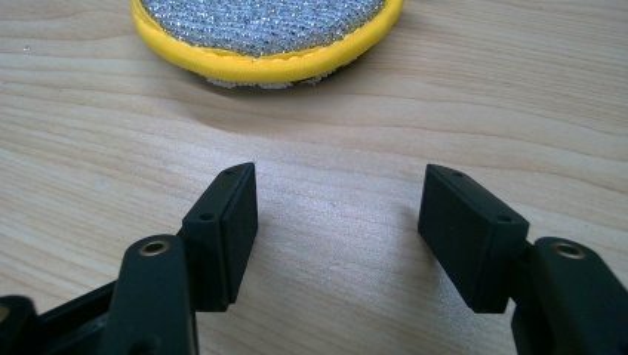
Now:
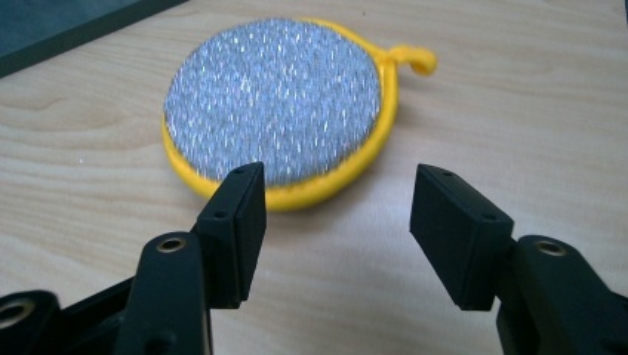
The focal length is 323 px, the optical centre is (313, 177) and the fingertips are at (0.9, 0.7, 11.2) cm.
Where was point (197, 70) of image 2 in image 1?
out of view
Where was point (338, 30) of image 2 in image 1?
out of view
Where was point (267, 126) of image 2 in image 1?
out of view
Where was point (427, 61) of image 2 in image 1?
out of view
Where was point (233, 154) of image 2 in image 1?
[219, 12]
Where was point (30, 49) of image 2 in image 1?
out of view
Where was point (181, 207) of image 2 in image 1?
[150, 97]
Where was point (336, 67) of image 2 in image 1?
out of view
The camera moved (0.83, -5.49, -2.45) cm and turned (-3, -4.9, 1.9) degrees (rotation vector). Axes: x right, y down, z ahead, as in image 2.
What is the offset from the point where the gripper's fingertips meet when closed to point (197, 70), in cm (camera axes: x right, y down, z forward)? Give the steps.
In image 1: out of view, so can't triangulate
Estimated depth ≈ 16.6 cm
Right of the camera = (x - centre x) * depth / focal length = (197 - 313) * 16.6 / 323 = -6.0 cm
Down from the camera = (y - centre y) * depth / focal length = (70 - 177) * 16.6 / 323 = -5.5 cm
Offset = (right, down, depth) - fingertips = (-6.0, -5.5, 16.6) - (0.9, 0.7, 11.2) = (-6.9, -6.2, 5.4) cm
Between the fingers? no
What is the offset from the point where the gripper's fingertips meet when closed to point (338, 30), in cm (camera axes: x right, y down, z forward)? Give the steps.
In image 1: out of view, so can't triangulate
Estimated depth ≈ 17.6 cm
Right of the camera = (x - centre x) * depth / focal length = (338 - 313) * 17.6 / 323 = 1.4 cm
Down from the camera = (y - centre y) * depth / focal length = (30 - 177) * 17.6 / 323 = -8.0 cm
Offset = (right, down, depth) - fingertips = (1.4, -8.0, 17.6) - (0.9, 0.7, 11.2) = (0.5, -8.7, 6.4) cm
Between the fingers? no
